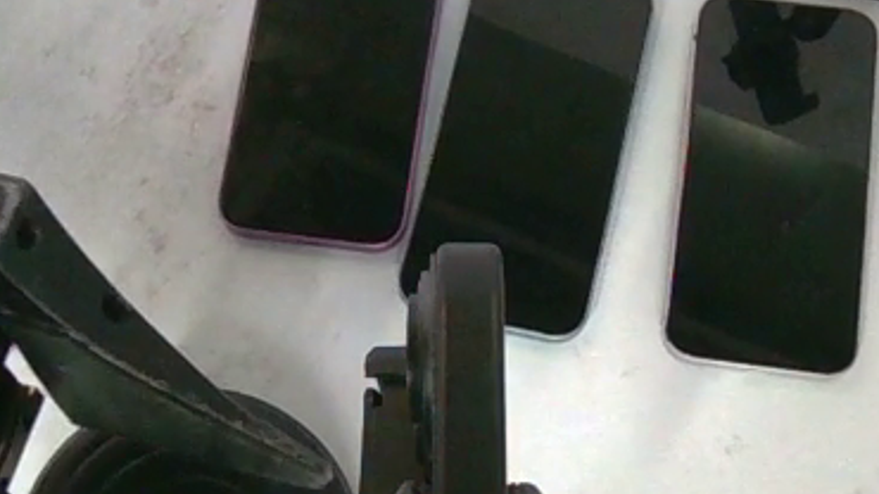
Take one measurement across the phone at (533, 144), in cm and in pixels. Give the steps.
True span ≈ 6.8 cm
Opposite edges: (443, 122), (618, 165)
Span in pixels = sqrt((618 - 443)^2 + (165 - 122)^2) = 180 px
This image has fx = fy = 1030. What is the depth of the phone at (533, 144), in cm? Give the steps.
Depth = focal length * true span / span in pixels = 1030 * 6.8 / 180 = 38.9 cm
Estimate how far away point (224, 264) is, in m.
0.38
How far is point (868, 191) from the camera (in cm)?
38.7
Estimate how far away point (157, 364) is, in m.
0.26
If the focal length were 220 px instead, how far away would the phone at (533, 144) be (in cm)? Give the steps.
Depth = focal length * true span / span in pixels = 220 * 6.8 / 180 = 8.3 cm
